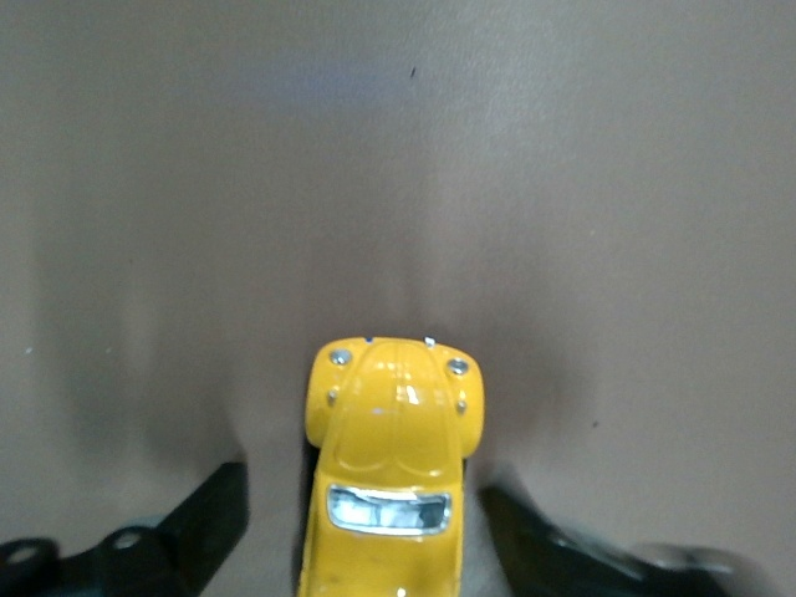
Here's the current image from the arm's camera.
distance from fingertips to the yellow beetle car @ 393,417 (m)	0.065
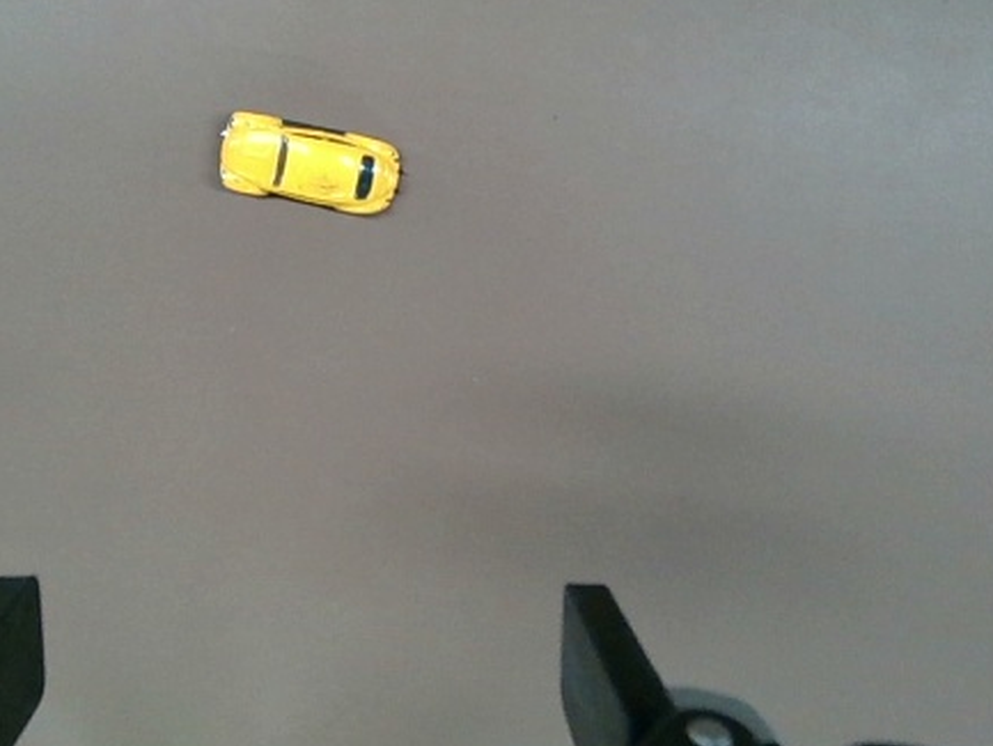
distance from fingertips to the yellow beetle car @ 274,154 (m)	0.374
